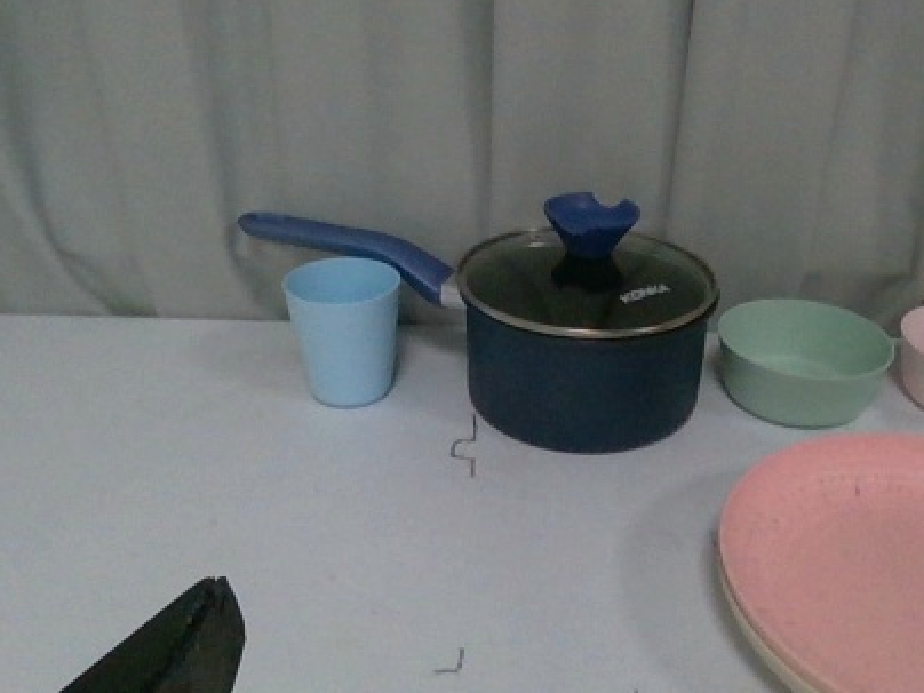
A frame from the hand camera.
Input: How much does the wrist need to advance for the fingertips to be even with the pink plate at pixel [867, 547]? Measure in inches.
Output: ~12.1 in
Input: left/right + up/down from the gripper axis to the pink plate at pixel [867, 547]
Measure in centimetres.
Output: 18.6 cm to the right, 24.9 cm down
